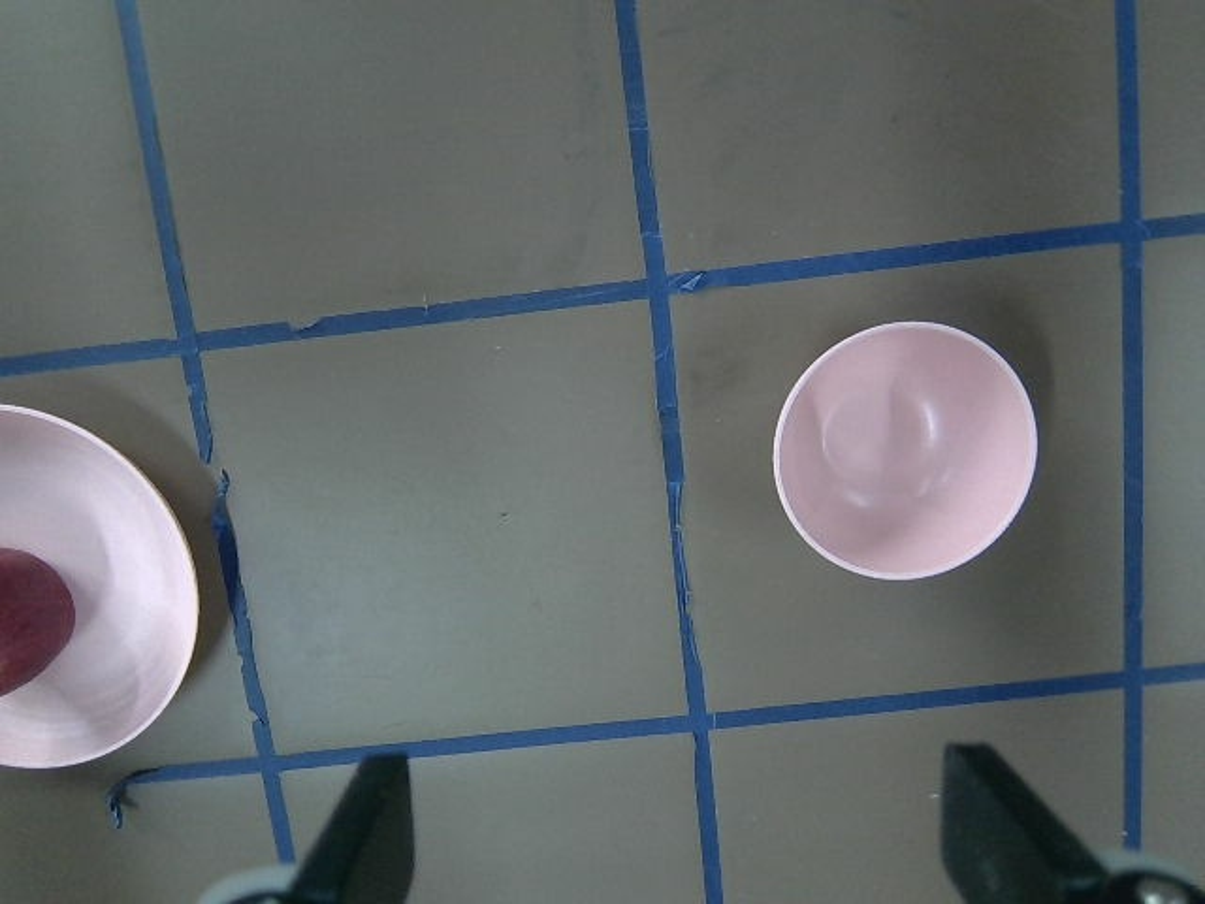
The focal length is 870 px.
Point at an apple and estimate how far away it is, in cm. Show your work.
Position in the image: (34, 597)
Edges: (37, 558), (37, 673)
Size in pixels = 673 − 558 = 115 px
Real size ≈ 5.8 cm
Depth = focal length × real size / size in pixels = 870 × 5.8 / 115 = 43.9 cm
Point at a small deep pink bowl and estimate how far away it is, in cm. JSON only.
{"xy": [906, 437], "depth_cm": 44.7}
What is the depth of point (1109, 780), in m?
0.481
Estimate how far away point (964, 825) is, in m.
0.137
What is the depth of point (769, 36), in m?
0.415
